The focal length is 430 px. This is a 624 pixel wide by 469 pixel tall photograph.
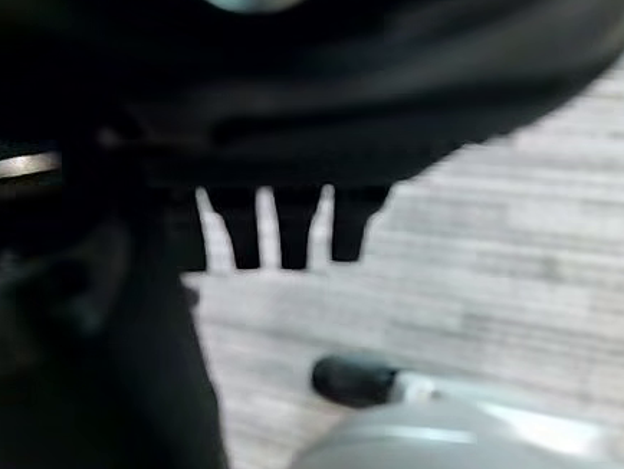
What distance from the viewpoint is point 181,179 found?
2.76 inches

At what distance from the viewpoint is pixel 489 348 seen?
55.1 centimetres

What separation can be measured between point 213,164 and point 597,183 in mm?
641

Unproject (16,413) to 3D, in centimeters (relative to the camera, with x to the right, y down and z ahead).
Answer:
(-4.8, 2.9, 6.7)

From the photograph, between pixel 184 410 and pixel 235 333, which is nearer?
pixel 184 410

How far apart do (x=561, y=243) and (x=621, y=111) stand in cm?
19.4

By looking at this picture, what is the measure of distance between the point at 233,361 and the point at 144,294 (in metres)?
0.581

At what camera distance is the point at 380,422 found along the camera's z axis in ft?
0.519

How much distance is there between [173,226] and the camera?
91 millimetres

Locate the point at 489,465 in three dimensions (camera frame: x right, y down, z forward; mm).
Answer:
(52, 67, 124)

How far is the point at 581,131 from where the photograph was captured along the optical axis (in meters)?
0.604

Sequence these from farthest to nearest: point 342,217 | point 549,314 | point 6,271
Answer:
point 549,314
point 342,217
point 6,271

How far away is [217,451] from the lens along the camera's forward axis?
0.319 feet

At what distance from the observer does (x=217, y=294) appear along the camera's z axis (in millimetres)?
652

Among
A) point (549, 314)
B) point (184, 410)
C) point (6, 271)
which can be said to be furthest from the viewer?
point (549, 314)

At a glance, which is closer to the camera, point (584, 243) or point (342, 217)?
point (342, 217)

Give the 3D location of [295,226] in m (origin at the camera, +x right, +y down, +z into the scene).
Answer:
(-0.005, -0.002, 0.121)

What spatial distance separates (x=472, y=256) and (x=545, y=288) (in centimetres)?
9.4

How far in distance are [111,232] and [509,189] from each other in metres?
0.613

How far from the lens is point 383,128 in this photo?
6.4 centimetres

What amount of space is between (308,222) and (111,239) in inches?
2.48

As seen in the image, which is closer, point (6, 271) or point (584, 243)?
point (6, 271)

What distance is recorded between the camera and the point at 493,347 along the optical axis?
0.551 meters
